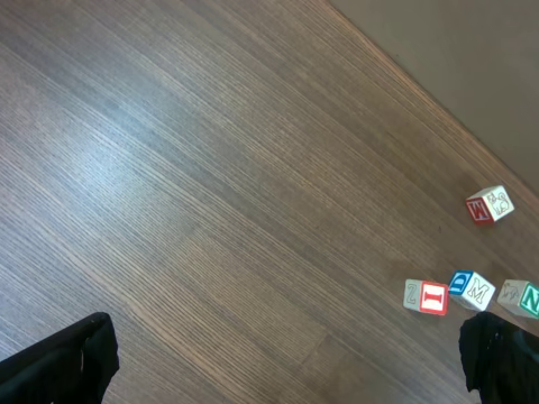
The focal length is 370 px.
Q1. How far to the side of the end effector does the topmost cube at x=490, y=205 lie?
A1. 206 mm to the right.

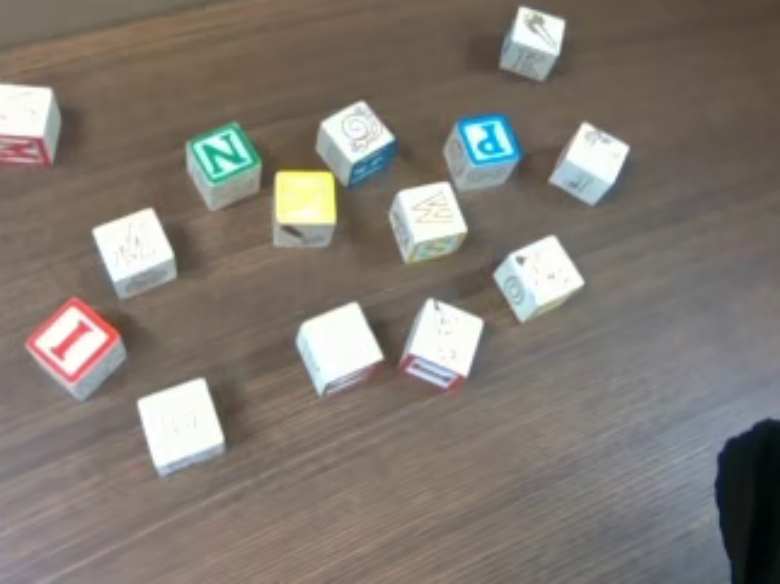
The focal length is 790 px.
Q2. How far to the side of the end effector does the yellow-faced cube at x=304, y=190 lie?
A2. 30 mm to the left.

